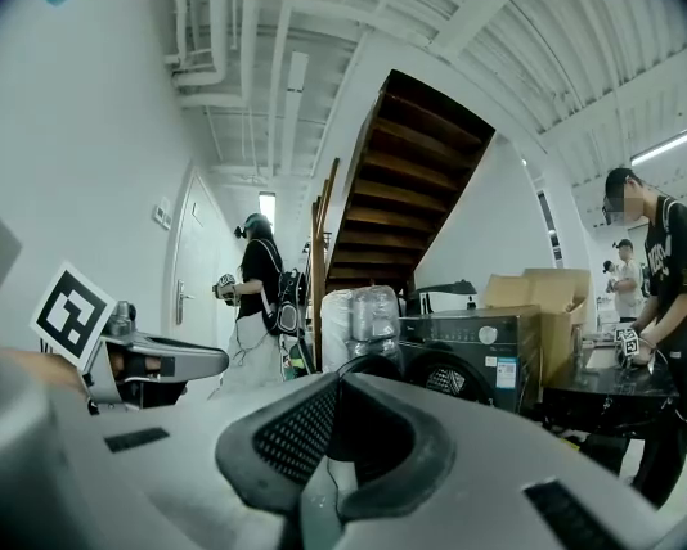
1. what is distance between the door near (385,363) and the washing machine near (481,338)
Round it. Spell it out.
forty-one centimetres
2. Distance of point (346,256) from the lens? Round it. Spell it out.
two hundred eighteen centimetres
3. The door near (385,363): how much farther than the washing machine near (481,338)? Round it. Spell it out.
twenty-four centimetres
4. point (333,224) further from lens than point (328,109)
yes
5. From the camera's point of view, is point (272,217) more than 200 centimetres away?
yes
